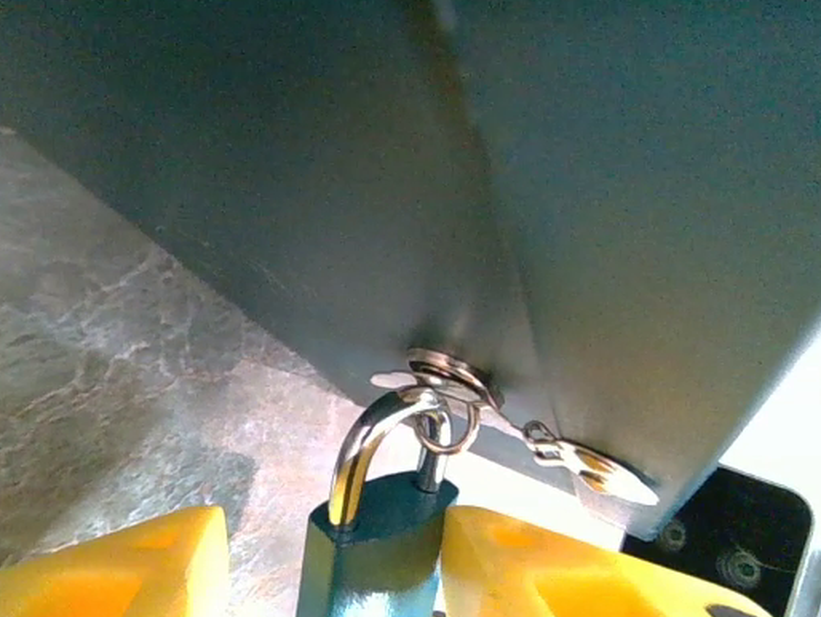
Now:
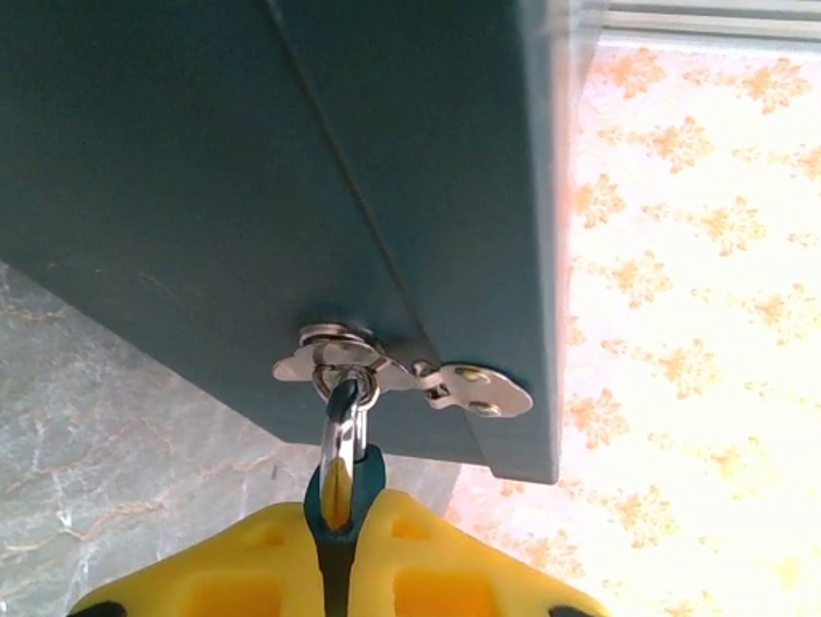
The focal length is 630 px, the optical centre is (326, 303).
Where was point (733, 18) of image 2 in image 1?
out of view
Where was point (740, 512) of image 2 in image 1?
out of view
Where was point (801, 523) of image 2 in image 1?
out of view
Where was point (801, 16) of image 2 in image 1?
out of view
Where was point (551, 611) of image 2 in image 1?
on the gripper
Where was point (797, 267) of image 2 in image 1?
out of view
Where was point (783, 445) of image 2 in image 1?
out of view
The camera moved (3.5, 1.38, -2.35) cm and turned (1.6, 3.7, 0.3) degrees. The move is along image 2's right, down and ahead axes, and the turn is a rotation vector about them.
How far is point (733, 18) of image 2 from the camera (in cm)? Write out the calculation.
Same point in image 1: out of view, so can't triangulate
Depth ~ 60.0 cm
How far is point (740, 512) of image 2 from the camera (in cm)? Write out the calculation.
Same point in image 1: out of view, so can't triangulate
Depth ~ 54.2 cm
